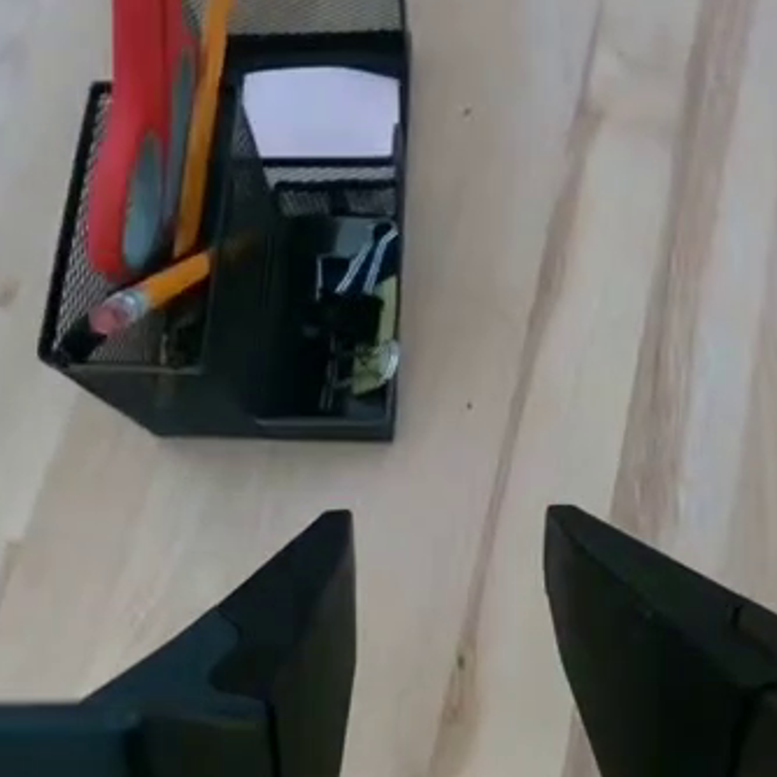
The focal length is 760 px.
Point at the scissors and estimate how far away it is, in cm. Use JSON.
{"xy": [147, 122], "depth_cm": 21.7}
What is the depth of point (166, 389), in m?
0.252
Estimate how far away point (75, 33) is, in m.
0.391
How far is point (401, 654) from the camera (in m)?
0.292
